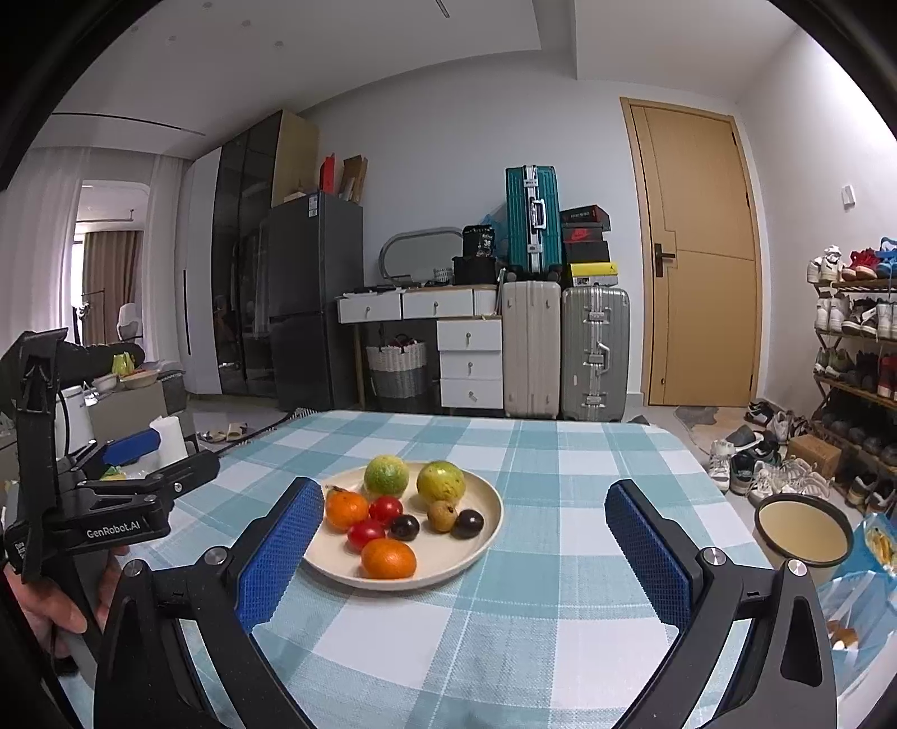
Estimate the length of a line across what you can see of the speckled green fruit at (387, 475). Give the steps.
Physical span ≈ 4.7 cm
Edges: (365, 473), (409, 477)
Apparent span = √((409 − 365)² + (477 − 473)²) = 44 px
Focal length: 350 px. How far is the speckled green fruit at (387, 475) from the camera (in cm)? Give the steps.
Distance = focal length × physical span ÷ apparent span = 350 × 4.7 ÷ 44 = 37.4 cm
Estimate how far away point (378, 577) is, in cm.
22.8
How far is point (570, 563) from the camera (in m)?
0.254
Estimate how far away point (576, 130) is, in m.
1.827
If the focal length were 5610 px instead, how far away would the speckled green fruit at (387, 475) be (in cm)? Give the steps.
Distance = focal length × physical span ÷ apparent span = 5610 × 4.7 ÷ 44 = 599.2 cm
